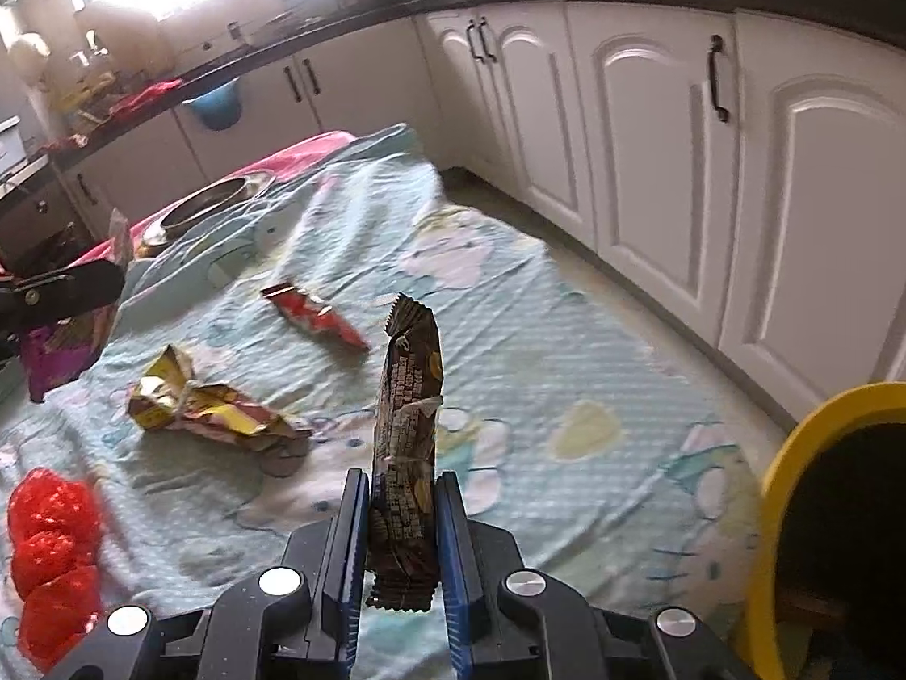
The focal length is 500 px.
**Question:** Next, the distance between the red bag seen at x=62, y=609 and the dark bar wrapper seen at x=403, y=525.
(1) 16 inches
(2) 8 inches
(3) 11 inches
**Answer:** 2

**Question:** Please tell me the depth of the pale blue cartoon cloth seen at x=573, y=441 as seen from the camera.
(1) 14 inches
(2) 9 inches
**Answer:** 2

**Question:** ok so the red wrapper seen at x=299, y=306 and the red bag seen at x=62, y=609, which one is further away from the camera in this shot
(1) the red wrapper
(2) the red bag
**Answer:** 1

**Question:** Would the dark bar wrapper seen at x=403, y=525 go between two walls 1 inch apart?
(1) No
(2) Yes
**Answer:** 2

